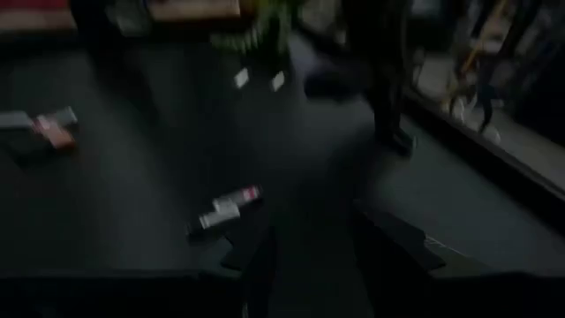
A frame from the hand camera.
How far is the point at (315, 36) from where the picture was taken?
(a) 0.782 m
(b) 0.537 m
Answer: (b) 0.537 m
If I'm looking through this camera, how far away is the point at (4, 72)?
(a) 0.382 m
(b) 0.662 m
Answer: (a) 0.382 m
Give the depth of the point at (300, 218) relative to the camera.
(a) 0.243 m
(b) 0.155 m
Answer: (a) 0.243 m
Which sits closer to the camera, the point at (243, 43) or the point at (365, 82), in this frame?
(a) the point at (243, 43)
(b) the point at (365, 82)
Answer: (b) the point at (365, 82)
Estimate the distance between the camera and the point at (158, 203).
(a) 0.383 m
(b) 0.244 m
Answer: (b) 0.244 m
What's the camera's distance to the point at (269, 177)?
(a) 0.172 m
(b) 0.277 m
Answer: (b) 0.277 m
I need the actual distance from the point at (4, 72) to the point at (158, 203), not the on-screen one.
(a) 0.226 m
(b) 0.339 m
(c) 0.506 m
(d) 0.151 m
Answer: (b) 0.339 m
